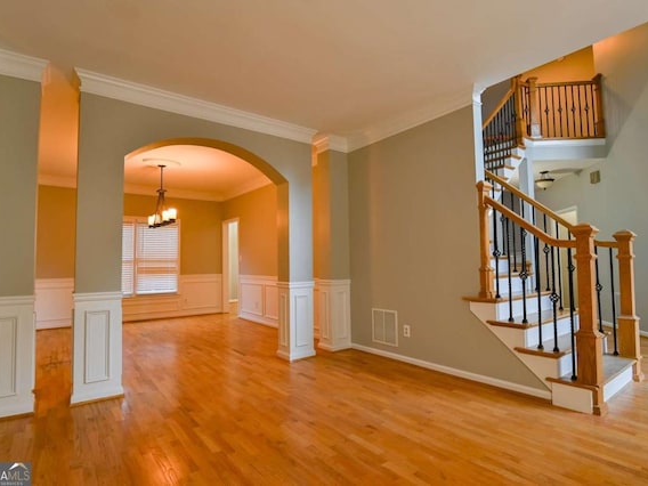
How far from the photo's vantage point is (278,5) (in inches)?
93.2

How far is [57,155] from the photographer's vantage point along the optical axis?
18.1 ft

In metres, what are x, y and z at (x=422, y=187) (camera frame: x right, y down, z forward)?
(1.08, -0.61, 4.05)

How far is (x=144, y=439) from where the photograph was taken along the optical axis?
7.84ft

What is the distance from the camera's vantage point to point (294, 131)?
14.7 ft

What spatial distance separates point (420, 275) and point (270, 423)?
225 cm

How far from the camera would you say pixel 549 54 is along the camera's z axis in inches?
119

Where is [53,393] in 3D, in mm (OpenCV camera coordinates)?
(-2425, 1344, 3313)

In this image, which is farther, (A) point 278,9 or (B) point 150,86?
(B) point 150,86

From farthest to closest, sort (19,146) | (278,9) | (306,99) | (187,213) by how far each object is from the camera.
(187,213) > (306,99) > (19,146) > (278,9)

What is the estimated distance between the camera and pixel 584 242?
9.08 feet

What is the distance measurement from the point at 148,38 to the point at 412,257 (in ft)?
10.4

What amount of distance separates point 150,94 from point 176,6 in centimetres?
130

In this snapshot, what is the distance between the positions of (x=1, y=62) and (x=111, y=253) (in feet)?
5.50

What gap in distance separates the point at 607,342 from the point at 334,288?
3109 millimetres

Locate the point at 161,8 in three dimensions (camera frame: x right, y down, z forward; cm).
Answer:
(-105, -151, 238)

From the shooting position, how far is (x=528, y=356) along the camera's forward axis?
10.0 feet

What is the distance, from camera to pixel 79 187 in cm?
311

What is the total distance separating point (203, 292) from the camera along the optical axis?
322 inches

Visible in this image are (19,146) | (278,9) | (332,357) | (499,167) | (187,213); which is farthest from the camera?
(187,213)

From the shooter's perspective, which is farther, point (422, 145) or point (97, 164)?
point (422, 145)

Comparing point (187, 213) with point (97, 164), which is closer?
point (97, 164)

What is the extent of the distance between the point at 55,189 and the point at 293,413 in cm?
672
